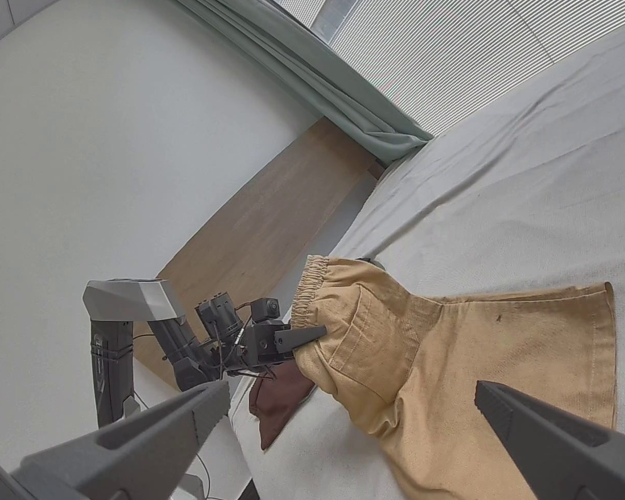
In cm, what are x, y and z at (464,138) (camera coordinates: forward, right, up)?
(81.1, 53.0, 40.2)

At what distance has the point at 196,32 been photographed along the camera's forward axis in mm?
1279

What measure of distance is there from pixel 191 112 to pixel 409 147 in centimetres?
109.1

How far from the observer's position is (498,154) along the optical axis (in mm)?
535

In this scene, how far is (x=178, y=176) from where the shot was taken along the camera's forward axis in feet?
3.639

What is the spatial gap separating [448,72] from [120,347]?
141.6cm

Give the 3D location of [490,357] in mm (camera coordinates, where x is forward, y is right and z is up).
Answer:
(244, 196, -122)

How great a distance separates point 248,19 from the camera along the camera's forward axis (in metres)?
1.151

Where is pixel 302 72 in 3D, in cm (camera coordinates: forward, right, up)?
(121.5, -7.2, 90.1)

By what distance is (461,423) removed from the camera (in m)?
0.209

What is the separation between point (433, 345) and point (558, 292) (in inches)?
6.84

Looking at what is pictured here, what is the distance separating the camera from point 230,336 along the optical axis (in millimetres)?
375

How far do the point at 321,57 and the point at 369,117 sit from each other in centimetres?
38.2

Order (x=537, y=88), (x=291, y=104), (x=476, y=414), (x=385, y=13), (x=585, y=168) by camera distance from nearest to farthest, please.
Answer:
(x=476, y=414), (x=585, y=168), (x=537, y=88), (x=385, y=13), (x=291, y=104)

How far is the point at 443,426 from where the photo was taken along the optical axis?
22.3cm

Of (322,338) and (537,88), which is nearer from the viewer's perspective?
(322,338)

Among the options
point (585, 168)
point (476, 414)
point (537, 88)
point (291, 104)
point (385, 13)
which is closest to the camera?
point (476, 414)

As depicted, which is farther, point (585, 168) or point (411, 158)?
point (411, 158)

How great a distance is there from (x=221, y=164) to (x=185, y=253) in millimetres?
445

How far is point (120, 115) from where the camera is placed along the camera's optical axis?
1053 millimetres

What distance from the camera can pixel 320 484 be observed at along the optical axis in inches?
12.47

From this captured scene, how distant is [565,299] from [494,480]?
0.190 metres

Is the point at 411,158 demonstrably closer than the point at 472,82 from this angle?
No
